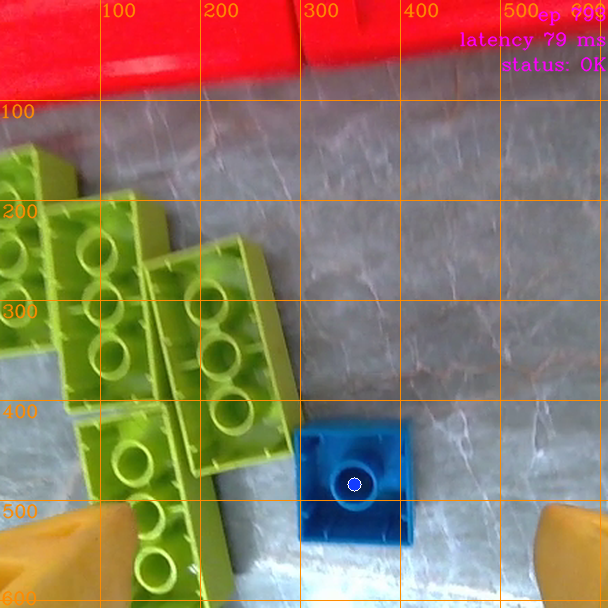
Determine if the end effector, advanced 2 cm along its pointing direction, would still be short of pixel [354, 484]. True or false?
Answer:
true
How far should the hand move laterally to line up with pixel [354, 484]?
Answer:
0.5 cm to the right
